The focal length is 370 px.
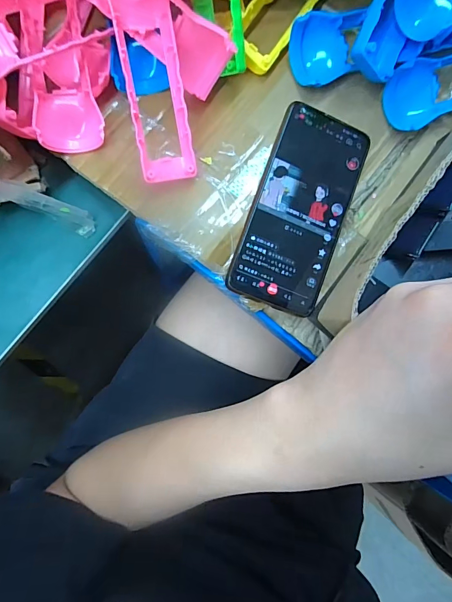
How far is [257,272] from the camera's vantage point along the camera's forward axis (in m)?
0.296

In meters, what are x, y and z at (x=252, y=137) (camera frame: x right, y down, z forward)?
(0.023, -0.140, 0.317)

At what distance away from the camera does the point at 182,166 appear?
0.987 feet

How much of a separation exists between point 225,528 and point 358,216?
31.7 cm

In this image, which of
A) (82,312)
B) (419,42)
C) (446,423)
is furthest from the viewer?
(82,312)

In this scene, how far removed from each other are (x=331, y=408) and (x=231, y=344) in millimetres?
194

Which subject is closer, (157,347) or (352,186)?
(352,186)

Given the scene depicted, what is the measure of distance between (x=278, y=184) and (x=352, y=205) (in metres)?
0.073

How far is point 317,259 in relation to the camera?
306 millimetres

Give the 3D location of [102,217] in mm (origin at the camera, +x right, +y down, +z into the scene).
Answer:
(-117, -79, 351)

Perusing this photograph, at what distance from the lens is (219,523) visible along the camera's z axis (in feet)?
1.154

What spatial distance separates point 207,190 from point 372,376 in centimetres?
20.8

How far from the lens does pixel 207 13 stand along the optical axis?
30.6 centimetres

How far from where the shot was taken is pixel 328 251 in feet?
1.010

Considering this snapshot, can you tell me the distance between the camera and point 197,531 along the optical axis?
1.118ft

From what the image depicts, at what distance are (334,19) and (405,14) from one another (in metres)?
0.054

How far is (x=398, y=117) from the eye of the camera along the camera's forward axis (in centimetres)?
31.8

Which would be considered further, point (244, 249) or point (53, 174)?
point (53, 174)

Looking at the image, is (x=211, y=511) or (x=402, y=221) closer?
(x=402, y=221)

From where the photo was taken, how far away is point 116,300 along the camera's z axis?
1.221 meters

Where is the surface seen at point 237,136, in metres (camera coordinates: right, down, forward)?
(0.010, -0.141, 0.317)

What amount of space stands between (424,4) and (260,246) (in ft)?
0.718

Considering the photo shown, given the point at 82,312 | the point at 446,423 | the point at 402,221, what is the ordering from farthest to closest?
the point at 82,312 > the point at 402,221 > the point at 446,423
